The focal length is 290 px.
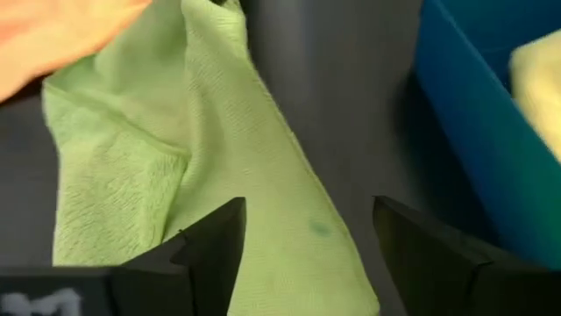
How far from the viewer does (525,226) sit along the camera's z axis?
0.139m

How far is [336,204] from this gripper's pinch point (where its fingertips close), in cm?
8.3

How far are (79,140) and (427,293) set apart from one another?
0.266 m

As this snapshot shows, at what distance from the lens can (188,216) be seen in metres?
0.191

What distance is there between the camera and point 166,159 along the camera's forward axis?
0.208m

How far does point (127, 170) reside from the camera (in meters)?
0.212

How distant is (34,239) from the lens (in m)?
0.193

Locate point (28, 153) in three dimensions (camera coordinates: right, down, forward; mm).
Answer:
(-215, -5, 237)

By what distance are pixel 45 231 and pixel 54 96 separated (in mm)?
135

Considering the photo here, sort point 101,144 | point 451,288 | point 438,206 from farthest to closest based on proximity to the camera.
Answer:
point 101,144, point 438,206, point 451,288

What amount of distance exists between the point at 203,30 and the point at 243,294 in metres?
0.162

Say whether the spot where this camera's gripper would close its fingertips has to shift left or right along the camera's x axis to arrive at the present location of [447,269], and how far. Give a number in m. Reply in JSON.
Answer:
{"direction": "right", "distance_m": 0.028}

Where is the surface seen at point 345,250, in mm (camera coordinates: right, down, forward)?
(39, 55, 169)

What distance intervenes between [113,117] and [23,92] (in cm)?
12.5

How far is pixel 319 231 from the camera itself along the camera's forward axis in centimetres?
17.7

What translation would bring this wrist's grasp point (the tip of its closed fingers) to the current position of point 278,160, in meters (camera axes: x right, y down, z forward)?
(-0.013, -0.018, 0.088)

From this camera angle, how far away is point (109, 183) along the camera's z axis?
208mm

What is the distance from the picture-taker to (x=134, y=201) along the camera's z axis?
0.651 ft

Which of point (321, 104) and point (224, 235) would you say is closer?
point (224, 235)

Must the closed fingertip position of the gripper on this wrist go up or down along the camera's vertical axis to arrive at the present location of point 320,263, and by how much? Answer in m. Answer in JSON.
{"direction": "down", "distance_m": 0.043}

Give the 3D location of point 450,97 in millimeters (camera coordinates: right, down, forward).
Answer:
(116, -42, 192)

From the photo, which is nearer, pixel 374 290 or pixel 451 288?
pixel 451 288

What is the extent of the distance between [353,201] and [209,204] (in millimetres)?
98

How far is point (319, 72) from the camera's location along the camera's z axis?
26.0 centimetres

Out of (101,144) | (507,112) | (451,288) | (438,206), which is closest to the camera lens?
(451,288)

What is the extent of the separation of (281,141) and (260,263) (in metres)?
0.082

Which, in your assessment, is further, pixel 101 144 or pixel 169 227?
pixel 101 144
